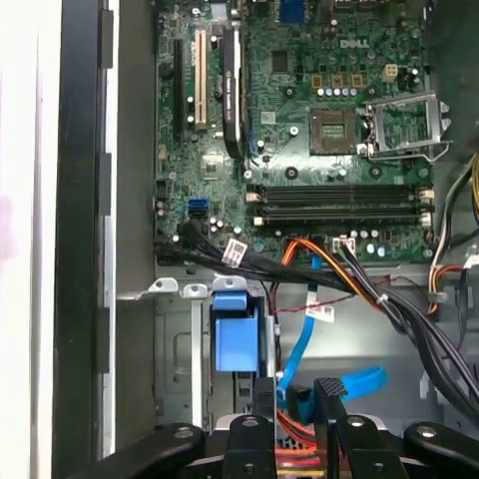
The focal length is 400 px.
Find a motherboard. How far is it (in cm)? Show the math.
Position in the image: (302, 125)
Edges: (159, 128), (442, 132)
Size in pixels = √((442 − 159)² + (132 − 128)²) = 283 px
Real size ≈ 24.5 cm
Distance from the camera = focal length × real size ÷ size in pixels = 400 × 24.5 ÷ 283 = 34.6 cm
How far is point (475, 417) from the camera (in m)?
0.229
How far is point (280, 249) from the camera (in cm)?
34.0
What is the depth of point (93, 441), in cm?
18.2
